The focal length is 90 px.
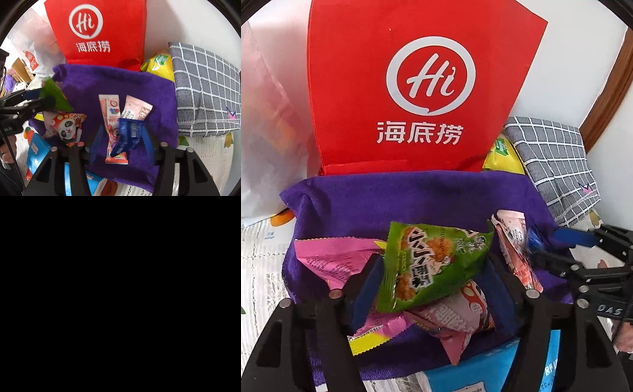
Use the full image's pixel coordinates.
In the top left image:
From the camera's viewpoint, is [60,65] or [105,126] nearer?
[105,126]

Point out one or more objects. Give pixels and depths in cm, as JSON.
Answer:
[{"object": "panda packet", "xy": [67, 125], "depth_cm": 13.7}, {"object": "yellow packet", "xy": [160, 66], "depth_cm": 19.4}, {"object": "purple towel", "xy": [120, 84], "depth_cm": 21.6}, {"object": "red Hi paper bag", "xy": [99, 31], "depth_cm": 14.0}, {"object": "strawberry stick packet", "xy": [111, 121], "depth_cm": 14.8}, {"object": "pale pink packet", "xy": [135, 110], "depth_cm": 16.7}]

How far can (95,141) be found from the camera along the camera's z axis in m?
0.081

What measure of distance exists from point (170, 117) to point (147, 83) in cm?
9.0

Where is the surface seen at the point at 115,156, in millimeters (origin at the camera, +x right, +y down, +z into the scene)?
(-11, 86, 130)

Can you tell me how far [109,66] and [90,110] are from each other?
0.114 m

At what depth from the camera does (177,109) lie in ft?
0.503

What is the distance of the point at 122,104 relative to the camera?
0.192 m

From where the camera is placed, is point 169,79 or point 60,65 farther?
point 60,65

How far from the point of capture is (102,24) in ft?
0.410

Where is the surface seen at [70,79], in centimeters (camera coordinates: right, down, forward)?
(-15.9, -7.2, 24.6)

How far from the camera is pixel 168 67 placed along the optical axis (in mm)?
188

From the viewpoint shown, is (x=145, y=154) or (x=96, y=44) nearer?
(x=145, y=154)

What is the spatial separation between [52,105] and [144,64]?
212 millimetres

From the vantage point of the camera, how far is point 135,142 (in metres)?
0.128

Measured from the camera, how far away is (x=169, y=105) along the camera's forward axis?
6.28 inches

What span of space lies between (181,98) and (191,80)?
57mm

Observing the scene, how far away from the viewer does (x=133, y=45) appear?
0.512 ft
